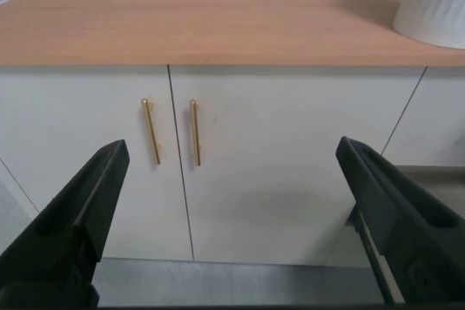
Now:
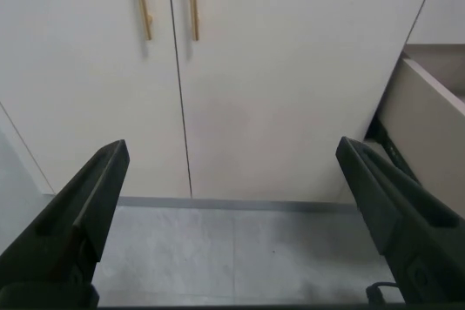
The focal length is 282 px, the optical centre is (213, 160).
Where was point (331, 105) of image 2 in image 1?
[316, 201]
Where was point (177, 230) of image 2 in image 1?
[181, 285]
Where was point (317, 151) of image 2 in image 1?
[305, 231]
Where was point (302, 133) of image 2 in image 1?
[292, 219]
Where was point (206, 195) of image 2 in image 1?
[207, 258]
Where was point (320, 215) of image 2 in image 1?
[311, 270]
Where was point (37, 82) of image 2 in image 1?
[58, 184]
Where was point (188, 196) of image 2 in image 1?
[191, 259]
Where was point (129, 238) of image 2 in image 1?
[138, 293]
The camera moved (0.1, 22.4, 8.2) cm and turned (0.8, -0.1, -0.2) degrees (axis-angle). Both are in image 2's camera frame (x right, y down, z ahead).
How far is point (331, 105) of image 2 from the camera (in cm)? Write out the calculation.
Same point in image 1: (316, 201)
Lens distortion: small
With the camera's turn undone = (316, 201) rotated by (-0.8, 0.1, 0.2) degrees = (317, 205)
Disparity in y = 205 − 105 = 100 px
Pixels from centre = 205 − 160 = 45 px
Depth = (focal length × move down − pixels from centre × move ahead) ÷ disparity = (282 × 22.4 − 45 × 8.2) ÷ 100 = (6316.8 − 369) ÷ 100 = 5947.8 ÷ 100 = 59.5 cm
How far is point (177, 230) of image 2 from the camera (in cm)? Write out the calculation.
Same point in image 1: (181, 285)
Lens distortion: small
With the camera's turn undone = (181, 285) rotated by (-0.8, 0.1, 0.2) degrees = (181, 290)
Disparity in y = 290 − 230 = 60 px
Pixels from centre = 290 − 160 = 130 px
Depth = (focal length × move down − pixels from centre × move ahead) ÷ disparity = (282 × 22.4 − 130 × 8.2) ÷ 60 = (6316.8 − 1066) ÷ 60 = 5250.8 ÷ 60 = 87.5 cm
